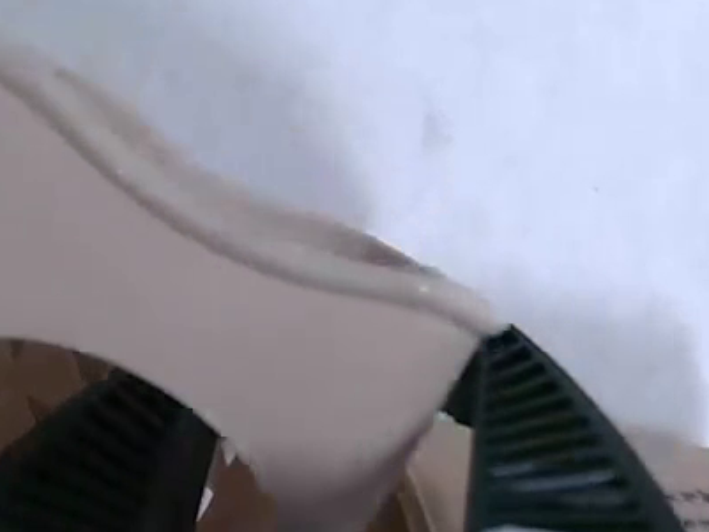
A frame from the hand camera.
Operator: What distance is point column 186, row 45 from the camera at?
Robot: Roughly 16.0 centimeters.
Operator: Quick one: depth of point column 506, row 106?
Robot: Roughly 17.2 centimeters.
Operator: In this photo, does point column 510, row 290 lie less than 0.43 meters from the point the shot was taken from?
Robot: Yep.
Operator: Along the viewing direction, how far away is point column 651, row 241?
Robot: Roughly 18.1 centimeters.
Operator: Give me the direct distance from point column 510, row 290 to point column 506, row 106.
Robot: Roughly 4.0 centimeters.
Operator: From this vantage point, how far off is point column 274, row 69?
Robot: Roughly 16.4 centimeters.
